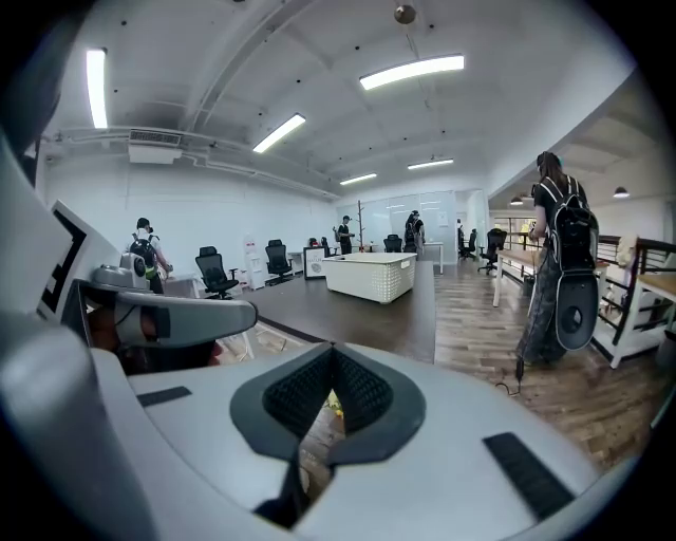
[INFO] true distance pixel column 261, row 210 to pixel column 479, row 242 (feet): 20.9
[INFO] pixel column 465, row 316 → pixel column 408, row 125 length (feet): 13.6
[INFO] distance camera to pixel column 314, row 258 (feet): 3.3
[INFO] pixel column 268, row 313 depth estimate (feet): 1.7
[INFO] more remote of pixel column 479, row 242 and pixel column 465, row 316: pixel column 479, row 242
